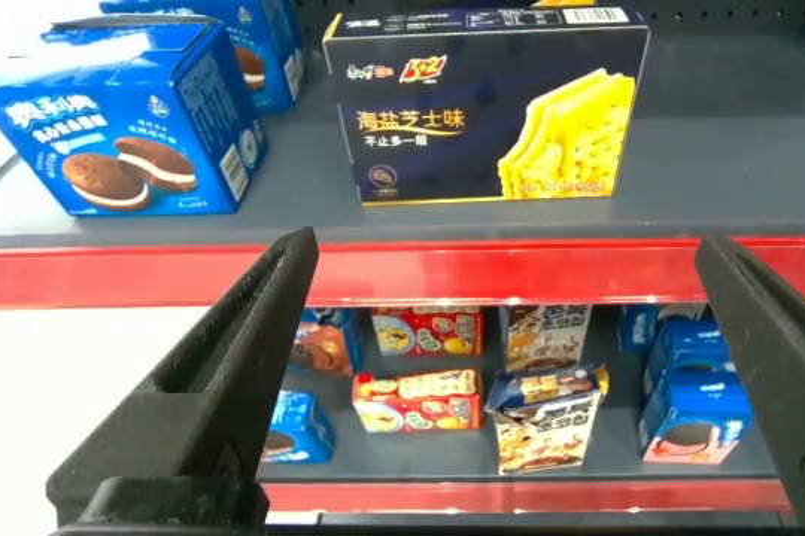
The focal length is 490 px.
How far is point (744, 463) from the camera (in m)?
0.579
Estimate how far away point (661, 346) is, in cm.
57.3
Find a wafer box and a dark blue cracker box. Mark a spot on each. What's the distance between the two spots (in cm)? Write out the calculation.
Wafer box: pixel (486, 94), depth: about 25.4 cm
Dark blue cracker box: pixel (125, 112), depth: about 25.3 cm
Offset in the image plane: about 18.9 cm
Depth offset = 25.4 - 25.3 = 0.1 cm
Total distance = sqrt(offset in the image plane^2 + depth offset^2) = sqrt(18.9^2 + 0.1^2) = 18.9 cm
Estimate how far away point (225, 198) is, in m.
0.294
